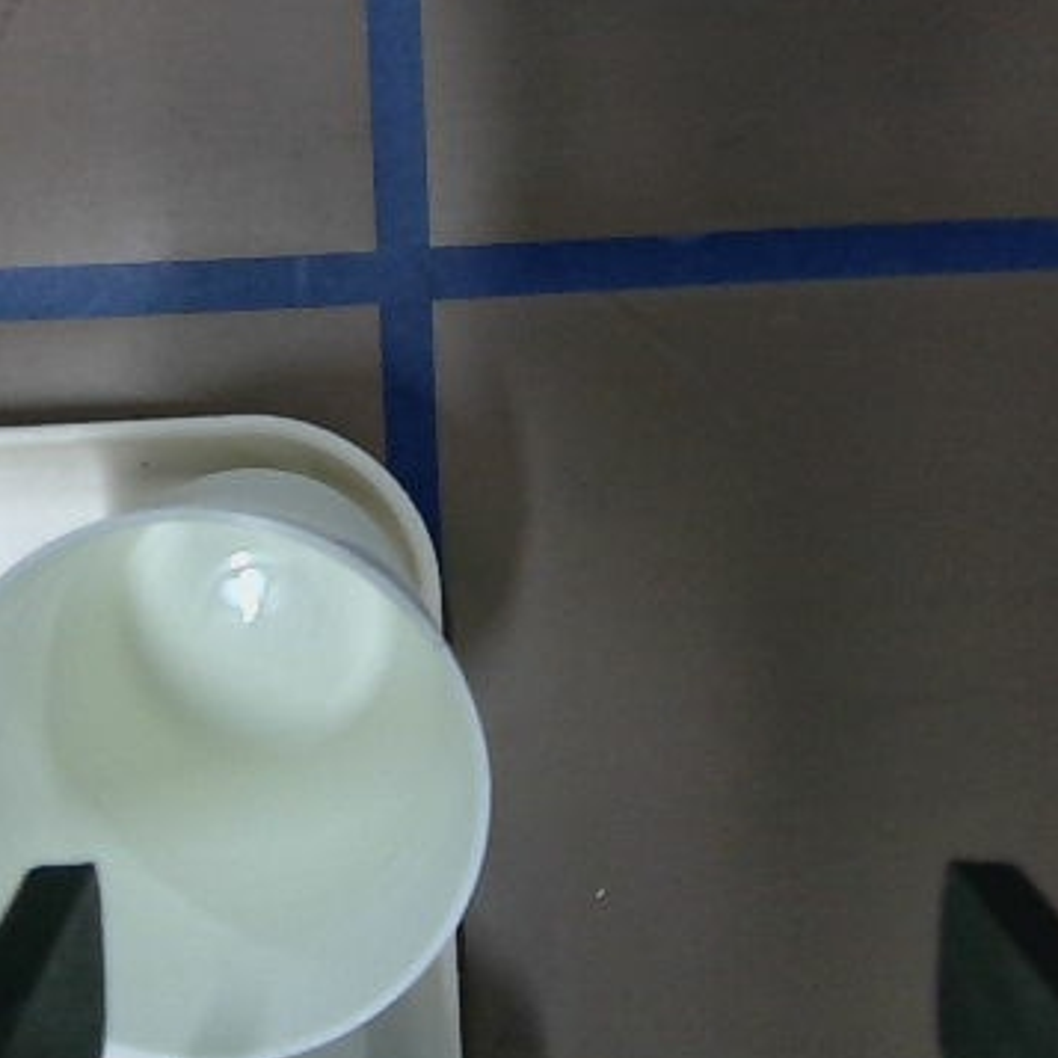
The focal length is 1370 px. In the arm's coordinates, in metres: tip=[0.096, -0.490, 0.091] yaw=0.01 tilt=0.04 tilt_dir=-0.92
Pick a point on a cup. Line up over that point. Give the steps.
Cup: pixel (205, 700)
Spot straight below the gripper: (482, 633)
Error right in the image ≈ -0.051 m
Error up in the image ≈ -0.011 m
Image right, in the arm's axes = (cos(yaw), sin(yaw)) = (cos(0.01), sin(0.01)) = (1.000, 0.010)
Image up, in the arm's axes = (-sin(yaw), cos(yaw)) = (-0.010, 1.000)
Move = error right × image right + error up × image up = -0.051 × (1.000, 0.010) + (-0.011) × (-0.010, 1.000) = (-0.051, -0.012) m
Goal = tip + move = (0.096, -0.490) + (-0.051, -0.012) = (0.045, -0.502) m
Distance to move = √((-0.051)² + (-0.012)²) = 0.052 m
Lined up already (within 0.02 m)? 0.052 ≥ 0.02, so no
